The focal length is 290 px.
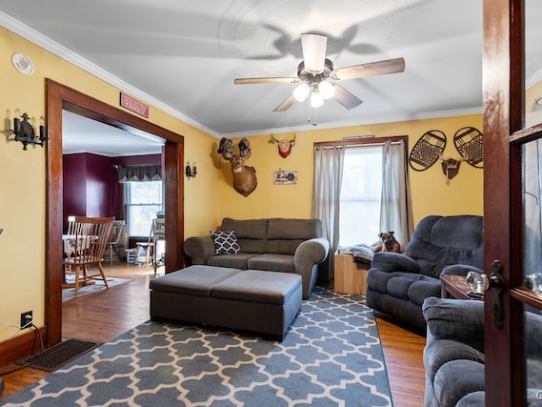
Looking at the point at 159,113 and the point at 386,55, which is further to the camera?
the point at 159,113

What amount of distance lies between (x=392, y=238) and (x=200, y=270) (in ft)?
7.76

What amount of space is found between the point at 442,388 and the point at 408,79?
2.75 m

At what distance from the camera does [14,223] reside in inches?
79.9

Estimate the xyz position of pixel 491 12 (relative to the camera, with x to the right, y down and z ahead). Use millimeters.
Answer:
(527, -457, 698)

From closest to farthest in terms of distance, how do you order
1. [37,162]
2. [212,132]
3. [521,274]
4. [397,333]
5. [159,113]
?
[521,274] → [37,162] → [397,333] → [159,113] → [212,132]

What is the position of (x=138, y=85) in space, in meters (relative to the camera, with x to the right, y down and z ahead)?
(-1.40, -1.24, 3.04)

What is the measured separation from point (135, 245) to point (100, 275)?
2014 millimetres

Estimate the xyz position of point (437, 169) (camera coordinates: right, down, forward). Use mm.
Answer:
(2221, -457, 3877)

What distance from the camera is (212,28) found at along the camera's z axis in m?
2.09

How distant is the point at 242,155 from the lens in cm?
457

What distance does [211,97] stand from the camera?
3.35m

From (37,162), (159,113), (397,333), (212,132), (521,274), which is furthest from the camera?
(212,132)

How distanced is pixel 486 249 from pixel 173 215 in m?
3.67

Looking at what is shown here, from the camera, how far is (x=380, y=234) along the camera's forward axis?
3.73 meters

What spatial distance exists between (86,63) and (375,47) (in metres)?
2.47

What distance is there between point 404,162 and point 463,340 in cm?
305

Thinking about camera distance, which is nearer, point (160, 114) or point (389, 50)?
point (389, 50)

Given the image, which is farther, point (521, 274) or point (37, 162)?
point (37, 162)

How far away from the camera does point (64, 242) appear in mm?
4138

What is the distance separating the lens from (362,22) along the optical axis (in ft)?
6.57

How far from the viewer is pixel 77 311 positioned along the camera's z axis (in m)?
3.05

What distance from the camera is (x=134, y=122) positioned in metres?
3.14
